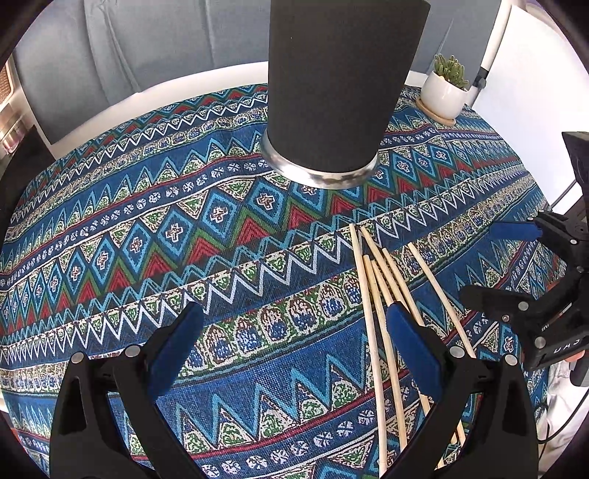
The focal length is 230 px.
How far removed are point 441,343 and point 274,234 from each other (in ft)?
0.400

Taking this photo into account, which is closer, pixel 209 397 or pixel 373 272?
pixel 209 397

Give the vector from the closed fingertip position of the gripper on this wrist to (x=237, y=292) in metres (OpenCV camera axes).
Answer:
(-0.034, -0.002, 0.006)

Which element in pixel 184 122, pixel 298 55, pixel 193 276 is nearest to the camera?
pixel 298 55

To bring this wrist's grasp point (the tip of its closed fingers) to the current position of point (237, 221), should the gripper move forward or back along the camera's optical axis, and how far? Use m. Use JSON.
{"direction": "forward", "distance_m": 0.028}

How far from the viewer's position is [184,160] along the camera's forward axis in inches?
7.42

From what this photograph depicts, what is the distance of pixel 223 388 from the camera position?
0.107 meters

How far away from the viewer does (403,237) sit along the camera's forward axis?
0.165m

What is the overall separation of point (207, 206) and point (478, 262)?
24.2 cm

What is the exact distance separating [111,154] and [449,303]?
0.373m

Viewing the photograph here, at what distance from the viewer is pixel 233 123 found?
0.219 m

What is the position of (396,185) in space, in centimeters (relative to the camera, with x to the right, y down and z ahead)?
(9.5, -5.1, 19.1)

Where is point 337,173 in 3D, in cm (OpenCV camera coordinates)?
(3.6, -5.4, 17.7)

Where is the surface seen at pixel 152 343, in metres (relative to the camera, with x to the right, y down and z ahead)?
(-0.054, 0.040, 0.068)

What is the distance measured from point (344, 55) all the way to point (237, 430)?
0.220m

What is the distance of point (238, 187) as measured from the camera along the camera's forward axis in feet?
0.563

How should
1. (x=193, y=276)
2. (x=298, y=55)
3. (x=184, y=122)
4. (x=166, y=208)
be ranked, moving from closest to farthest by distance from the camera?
(x=298, y=55) → (x=193, y=276) → (x=166, y=208) → (x=184, y=122)

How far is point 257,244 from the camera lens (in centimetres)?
15.2

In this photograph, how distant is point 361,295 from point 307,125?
4.71 inches

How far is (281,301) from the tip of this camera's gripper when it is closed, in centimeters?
0.8

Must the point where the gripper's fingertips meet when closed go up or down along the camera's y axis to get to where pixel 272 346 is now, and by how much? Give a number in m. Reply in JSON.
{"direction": "down", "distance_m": 0.027}

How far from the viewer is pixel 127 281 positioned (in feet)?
0.428

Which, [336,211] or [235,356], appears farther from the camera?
[336,211]

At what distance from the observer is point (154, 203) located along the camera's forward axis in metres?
0.162

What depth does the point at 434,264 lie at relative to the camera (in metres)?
0.155

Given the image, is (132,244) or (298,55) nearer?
(298,55)

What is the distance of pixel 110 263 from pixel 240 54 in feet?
1.245
